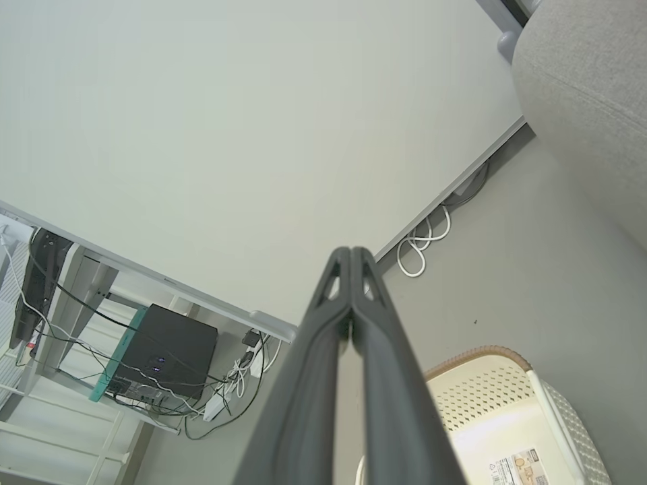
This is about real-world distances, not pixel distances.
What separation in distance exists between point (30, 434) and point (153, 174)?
94.80 inches

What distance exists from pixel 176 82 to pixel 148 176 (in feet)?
0.751

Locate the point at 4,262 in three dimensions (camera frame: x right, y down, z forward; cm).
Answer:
(-93.5, 5.8, 100.2)

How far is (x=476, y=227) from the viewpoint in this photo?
737mm

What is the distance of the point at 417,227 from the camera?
0.931 meters

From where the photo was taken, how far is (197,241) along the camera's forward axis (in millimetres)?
881

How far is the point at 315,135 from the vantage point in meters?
0.706

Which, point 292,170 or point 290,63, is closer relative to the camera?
point 290,63

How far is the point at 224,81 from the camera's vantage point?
0.645 meters

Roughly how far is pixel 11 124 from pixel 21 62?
14.4 centimetres

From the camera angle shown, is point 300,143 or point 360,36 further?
point 300,143

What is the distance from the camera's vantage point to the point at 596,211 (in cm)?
51.3

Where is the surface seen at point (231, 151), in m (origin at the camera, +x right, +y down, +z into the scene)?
(-0.200, -0.197, 0.733)

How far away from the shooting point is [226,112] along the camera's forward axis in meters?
0.681

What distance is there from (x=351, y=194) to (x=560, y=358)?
20.83 inches

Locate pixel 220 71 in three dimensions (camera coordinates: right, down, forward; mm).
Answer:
(-195, -326, 635)

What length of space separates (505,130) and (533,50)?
0.408 meters

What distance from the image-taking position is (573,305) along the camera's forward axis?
47.8 cm

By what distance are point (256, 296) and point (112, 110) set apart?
58.0 centimetres

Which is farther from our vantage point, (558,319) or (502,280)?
(502,280)

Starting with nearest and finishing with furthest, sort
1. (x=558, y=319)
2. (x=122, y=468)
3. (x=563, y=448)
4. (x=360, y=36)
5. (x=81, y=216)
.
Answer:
(x=563, y=448) < (x=558, y=319) < (x=360, y=36) < (x=81, y=216) < (x=122, y=468)

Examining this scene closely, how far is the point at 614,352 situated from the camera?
1.327 feet

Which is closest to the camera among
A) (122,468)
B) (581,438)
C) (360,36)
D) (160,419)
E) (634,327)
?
(581,438)
